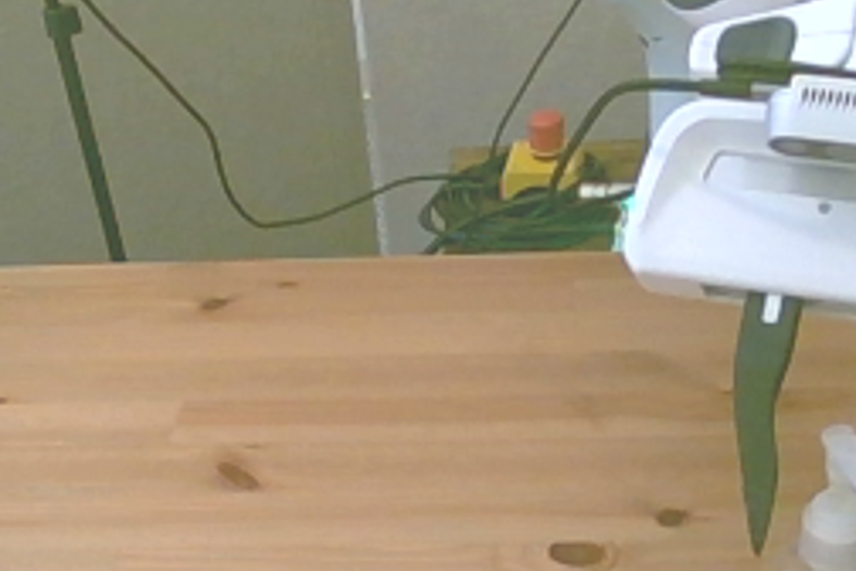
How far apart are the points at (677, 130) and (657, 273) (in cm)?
5.8
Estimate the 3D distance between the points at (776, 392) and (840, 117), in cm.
11.1
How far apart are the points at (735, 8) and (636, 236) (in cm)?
12.2
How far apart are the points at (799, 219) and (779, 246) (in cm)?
1.3
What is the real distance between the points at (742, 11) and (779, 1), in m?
0.016
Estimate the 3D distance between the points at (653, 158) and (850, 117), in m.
0.078
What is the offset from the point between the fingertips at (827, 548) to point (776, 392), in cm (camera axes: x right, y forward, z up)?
-1.8, 0.8, 5.9
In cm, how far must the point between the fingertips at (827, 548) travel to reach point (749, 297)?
10.1
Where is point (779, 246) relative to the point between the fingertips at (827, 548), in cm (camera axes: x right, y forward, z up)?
-1.5, 1.3, 11.5
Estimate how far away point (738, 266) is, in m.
0.522
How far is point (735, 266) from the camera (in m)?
0.522
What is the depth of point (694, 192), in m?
0.534
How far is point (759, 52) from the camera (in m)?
0.524
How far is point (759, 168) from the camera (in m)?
0.531
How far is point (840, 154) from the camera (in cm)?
52.1
